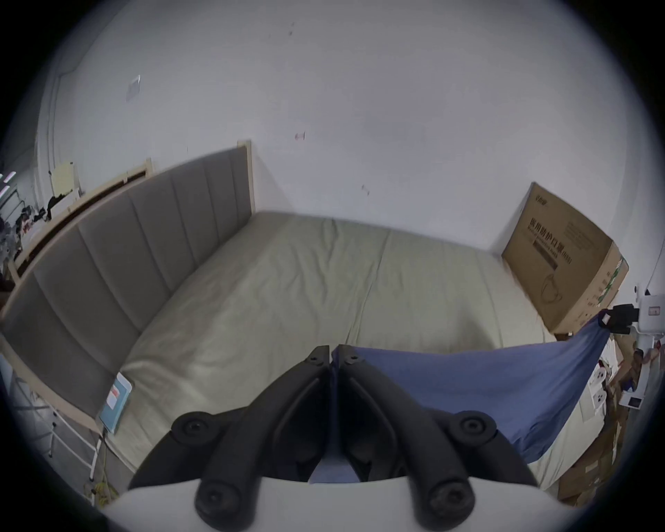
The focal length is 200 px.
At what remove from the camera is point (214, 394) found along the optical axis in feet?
1.022

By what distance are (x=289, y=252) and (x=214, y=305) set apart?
1.087 feet

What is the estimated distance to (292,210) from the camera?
1.003 m

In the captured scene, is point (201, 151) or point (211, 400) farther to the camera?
point (201, 151)

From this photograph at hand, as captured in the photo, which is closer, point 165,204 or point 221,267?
point 165,204

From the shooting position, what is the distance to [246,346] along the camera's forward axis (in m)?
0.417

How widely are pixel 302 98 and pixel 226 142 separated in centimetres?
45.6

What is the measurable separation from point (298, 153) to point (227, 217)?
0.439 metres

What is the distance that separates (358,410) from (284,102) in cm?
102.6

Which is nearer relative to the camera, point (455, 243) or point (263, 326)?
point (263, 326)

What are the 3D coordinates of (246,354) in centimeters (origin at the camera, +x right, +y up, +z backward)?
(-20.0, -20.4, -40.0)

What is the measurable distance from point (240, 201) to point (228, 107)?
0.522m

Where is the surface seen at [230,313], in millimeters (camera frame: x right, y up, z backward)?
(-280, -127, -482)

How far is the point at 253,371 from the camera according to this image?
1.221 feet

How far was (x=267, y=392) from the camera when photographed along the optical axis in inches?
2.56

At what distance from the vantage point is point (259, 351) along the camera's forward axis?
1.351 feet

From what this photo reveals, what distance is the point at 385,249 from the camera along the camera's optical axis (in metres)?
0.790

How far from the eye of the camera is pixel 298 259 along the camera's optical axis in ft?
2.265

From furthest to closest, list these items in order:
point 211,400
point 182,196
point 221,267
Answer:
1. point 221,267
2. point 182,196
3. point 211,400

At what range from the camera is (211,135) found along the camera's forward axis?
77.8 centimetres

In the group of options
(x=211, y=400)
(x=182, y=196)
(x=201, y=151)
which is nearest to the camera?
(x=211, y=400)

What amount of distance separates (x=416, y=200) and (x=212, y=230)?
913 mm

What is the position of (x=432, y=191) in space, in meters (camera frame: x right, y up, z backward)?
(0.478, 0.360, -0.822)
